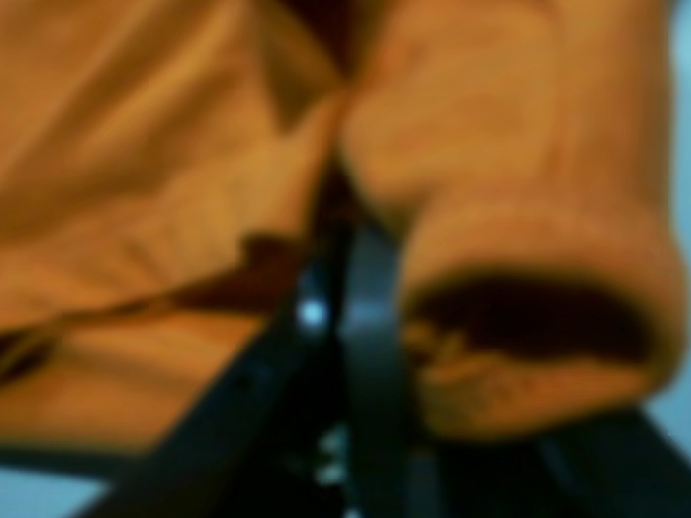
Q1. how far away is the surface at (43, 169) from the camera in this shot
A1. 178 millimetres.

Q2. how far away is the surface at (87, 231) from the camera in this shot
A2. 174 millimetres.

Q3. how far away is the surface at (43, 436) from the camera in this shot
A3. 179 millimetres.

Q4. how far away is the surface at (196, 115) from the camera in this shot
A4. 161 millimetres.

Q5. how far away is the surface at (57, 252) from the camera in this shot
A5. 176 millimetres.

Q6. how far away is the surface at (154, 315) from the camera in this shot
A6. 160 millimetres.

